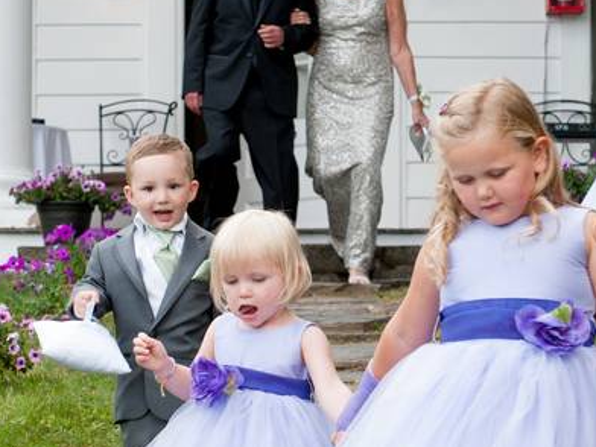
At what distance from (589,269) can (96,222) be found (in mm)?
7513

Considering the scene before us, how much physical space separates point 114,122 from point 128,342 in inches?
362

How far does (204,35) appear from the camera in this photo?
832cm

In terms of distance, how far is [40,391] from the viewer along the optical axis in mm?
7015

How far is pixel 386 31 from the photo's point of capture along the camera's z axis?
8490 mm

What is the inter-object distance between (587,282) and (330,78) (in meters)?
5.32

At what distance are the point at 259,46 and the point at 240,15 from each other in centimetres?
16

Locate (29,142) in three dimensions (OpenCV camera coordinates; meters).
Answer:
(-1.60, -0.48, 10.74)

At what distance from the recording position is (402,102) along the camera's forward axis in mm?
13533

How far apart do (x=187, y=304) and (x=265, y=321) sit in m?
0.42

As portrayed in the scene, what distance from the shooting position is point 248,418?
3.86m

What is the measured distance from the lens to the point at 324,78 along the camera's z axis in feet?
28.0

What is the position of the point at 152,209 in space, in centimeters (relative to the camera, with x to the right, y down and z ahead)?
(-35, -3, 425)

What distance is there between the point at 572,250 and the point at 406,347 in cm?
39

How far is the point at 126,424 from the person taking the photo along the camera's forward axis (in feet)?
14.6

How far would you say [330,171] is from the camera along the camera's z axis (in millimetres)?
8564

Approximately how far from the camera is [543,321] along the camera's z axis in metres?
3.14

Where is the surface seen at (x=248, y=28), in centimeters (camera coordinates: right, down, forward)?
(-23, -90, 828)
